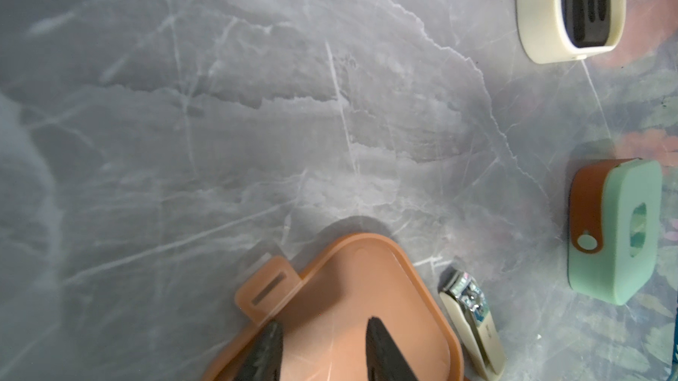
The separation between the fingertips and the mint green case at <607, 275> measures 24 cm.
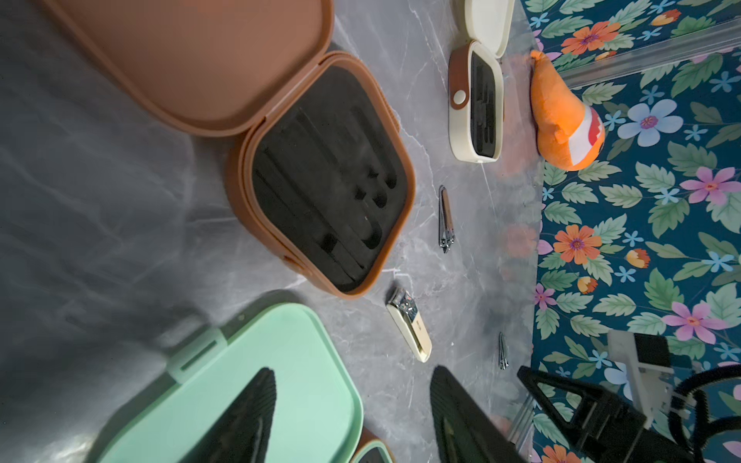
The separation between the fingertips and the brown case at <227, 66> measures 12 cm.
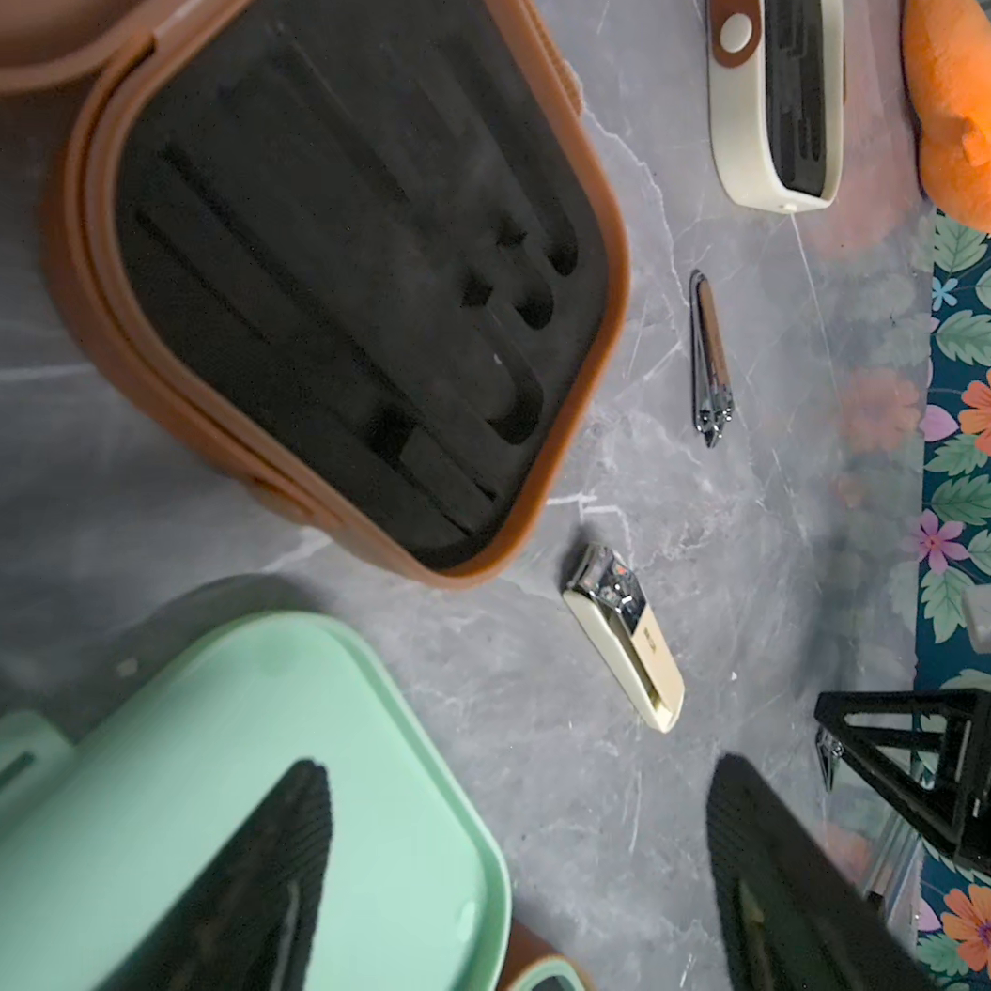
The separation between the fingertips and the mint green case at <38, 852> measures 7 cm.
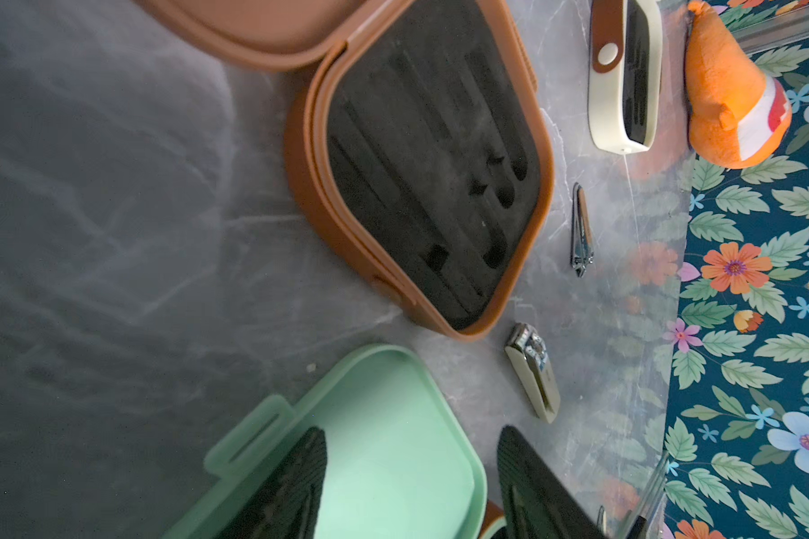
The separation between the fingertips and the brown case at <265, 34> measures 11 cm.
